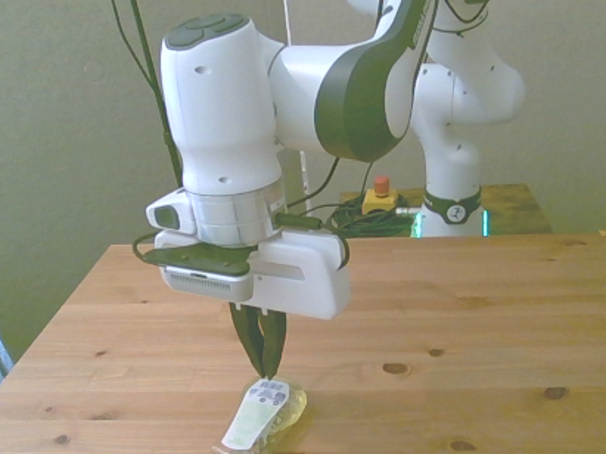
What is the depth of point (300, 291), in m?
0.53
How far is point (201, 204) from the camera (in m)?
0.49
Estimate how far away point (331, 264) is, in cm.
51.4
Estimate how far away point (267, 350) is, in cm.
60.1
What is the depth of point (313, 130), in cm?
50.3
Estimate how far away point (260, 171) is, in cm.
48.9
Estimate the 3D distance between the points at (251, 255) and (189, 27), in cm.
19.6
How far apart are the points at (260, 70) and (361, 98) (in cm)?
8.4
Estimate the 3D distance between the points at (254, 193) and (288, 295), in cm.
10.1
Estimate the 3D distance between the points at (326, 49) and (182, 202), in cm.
18.3
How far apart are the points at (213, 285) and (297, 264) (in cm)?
10.6
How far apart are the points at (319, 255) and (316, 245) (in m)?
0.01
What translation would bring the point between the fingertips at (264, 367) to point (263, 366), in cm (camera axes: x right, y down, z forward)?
0.2, -0.4, -1.7
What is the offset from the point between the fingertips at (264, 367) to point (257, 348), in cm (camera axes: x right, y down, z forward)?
-0.3, -2.4, -2.7
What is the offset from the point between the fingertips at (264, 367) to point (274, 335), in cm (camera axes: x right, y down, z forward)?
1.5, -3.7, -2.2
